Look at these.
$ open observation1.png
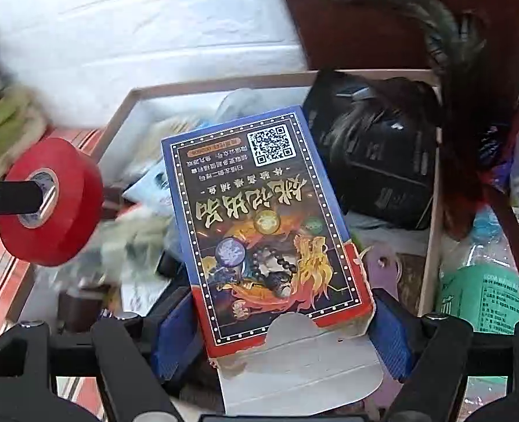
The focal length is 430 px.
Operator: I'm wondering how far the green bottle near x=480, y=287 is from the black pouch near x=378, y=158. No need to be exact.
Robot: 11cm.
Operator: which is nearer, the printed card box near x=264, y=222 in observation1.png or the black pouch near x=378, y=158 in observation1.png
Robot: The printed card box.
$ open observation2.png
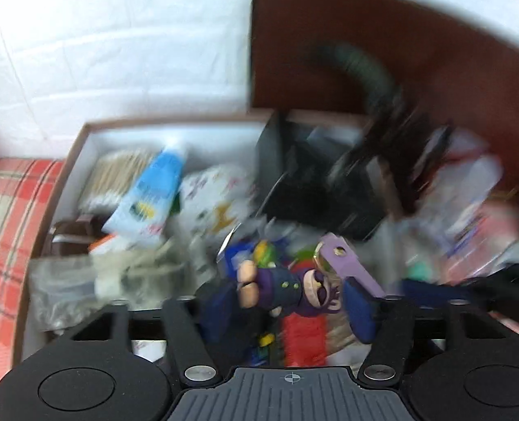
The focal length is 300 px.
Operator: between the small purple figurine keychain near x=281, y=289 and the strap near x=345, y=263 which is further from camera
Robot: The strap.
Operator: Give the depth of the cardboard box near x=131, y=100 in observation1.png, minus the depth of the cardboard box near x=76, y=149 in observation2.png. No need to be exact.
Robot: 16cm.
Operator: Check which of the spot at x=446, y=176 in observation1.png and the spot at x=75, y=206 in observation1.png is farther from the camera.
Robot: The spot at x=446, y=176 in observation1.png.
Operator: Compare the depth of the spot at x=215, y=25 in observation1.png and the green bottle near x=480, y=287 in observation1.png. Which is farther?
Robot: The spot at x=215, y=25 in observation1.png.
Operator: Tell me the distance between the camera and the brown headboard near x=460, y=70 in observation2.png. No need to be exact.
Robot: 22cm.
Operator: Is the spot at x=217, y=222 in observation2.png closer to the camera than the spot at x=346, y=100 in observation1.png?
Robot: Yes.
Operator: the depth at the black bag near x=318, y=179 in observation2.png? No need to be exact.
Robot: 22cm.
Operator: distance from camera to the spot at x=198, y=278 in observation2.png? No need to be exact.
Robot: 21cm.
